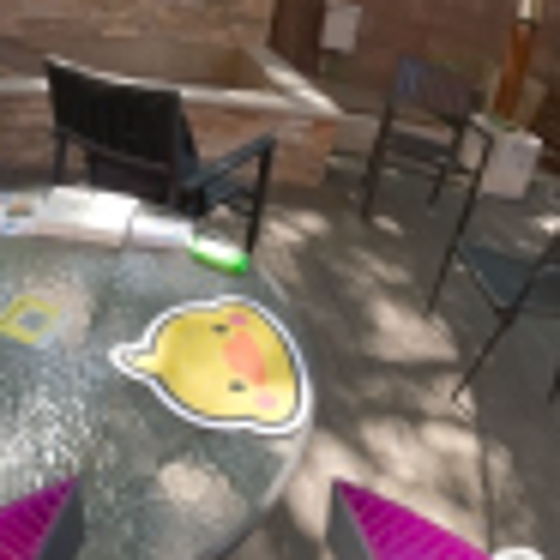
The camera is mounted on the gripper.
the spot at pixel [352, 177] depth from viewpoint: 3.25 meters.
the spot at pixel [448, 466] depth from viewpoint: 1.53 meters.
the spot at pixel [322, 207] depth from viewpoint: 2.80 meters.
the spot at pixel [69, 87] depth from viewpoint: 1.29 meters.
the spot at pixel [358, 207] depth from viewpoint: 2.90 meters.
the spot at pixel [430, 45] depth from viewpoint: 4.67 meters.
